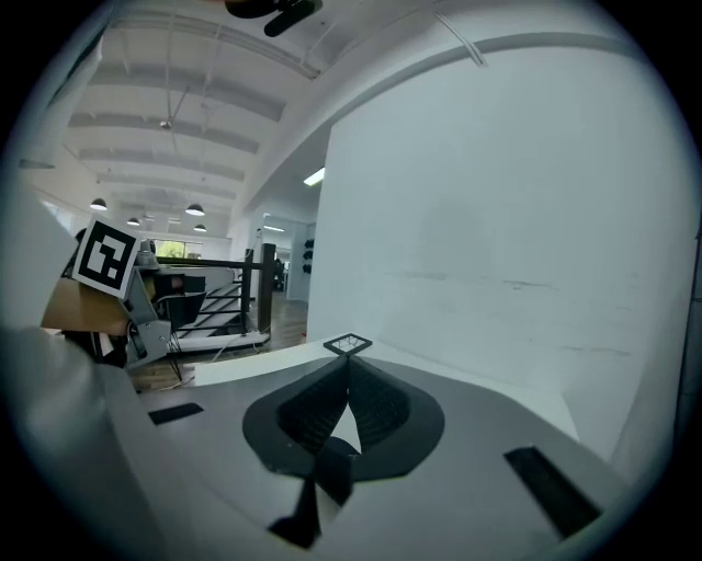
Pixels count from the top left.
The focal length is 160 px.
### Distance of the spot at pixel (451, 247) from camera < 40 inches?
yes

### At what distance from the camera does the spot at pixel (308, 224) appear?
~416.3 centimetres

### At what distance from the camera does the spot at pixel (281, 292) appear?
~448.6 centimetres

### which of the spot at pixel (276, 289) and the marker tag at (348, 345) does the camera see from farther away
the spot at pixel (276, 289)

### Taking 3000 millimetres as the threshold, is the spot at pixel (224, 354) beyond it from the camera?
no

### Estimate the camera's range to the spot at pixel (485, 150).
~37.1 centimetres

